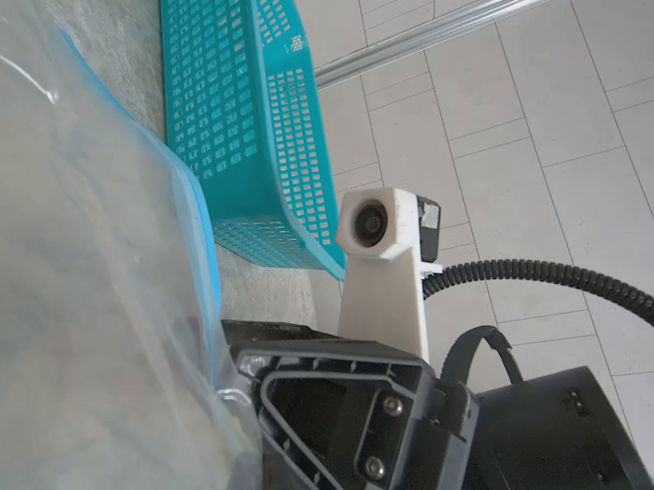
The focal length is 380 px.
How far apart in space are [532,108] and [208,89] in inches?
26.59

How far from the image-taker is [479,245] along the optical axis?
0.735 metres

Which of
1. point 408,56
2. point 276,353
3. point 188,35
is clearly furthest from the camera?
point 408,56

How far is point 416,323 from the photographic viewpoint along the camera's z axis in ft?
0.592

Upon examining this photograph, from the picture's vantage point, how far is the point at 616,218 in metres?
0.702

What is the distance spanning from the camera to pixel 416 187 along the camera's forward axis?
782 mm

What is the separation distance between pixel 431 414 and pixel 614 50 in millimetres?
834

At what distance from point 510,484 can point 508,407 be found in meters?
0.035

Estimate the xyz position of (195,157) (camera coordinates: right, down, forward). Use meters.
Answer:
(-0.104, -0.063, 0.281)

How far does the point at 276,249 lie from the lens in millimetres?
354

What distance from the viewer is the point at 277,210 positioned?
258mm

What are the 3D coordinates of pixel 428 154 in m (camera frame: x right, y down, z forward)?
(0.191, -0.166, 0.790)

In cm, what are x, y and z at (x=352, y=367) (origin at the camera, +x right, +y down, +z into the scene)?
(0.9, 4.5, 14.8)

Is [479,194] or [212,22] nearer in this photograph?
[212,22]

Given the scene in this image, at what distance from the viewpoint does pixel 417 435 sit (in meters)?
0.153

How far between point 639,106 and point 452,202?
0.315 m

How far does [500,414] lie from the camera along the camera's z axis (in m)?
0.214

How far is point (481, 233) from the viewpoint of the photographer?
2.425 ft

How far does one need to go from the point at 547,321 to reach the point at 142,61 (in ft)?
2.297

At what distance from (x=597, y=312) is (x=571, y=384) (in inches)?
22.24

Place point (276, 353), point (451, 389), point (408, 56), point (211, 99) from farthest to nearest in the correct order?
point (408, 56) > point (211, 99) > point (451, 389) > point (276, 353)

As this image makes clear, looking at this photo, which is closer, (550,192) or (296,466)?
(296,466)

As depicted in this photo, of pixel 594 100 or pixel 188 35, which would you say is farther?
pixel 594 100
